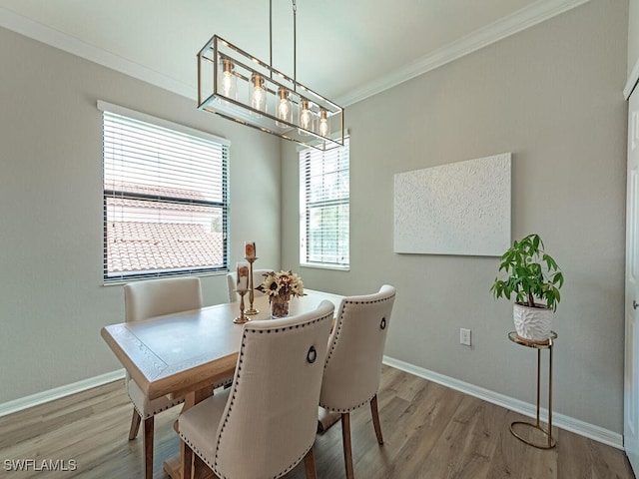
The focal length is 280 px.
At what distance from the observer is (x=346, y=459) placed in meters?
1.40

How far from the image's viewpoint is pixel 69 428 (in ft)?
6.01

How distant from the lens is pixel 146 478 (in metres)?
1.30

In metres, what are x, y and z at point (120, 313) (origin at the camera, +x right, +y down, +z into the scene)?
(-1.75, 0.65, 2.50)

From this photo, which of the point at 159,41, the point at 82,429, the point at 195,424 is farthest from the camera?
the point at 159,41

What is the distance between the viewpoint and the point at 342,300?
129cm

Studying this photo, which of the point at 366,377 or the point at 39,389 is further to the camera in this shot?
the point at 39,389

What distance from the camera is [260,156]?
353cm

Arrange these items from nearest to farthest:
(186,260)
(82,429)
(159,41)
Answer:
(82,429) < (159,41) < (186,260)

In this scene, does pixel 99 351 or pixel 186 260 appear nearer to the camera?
pixel 99 351

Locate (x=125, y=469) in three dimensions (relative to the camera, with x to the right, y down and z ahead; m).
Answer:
(-1.03, 1.22, 1.50)

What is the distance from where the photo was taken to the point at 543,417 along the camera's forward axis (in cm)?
191

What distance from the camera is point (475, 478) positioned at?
4.78 feet

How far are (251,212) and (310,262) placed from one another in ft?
3.11

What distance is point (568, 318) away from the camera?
183 cm

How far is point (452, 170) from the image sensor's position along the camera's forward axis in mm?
2271

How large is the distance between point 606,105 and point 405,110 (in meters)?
1.34

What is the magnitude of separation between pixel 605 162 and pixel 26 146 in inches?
151

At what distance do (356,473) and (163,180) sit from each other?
9.18ft

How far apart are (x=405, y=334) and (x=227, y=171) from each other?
2546mm

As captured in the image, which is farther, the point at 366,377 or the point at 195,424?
the point at 366,377

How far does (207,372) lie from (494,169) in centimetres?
221

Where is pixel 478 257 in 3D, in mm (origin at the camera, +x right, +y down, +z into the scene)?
(1221, 142, 2180)
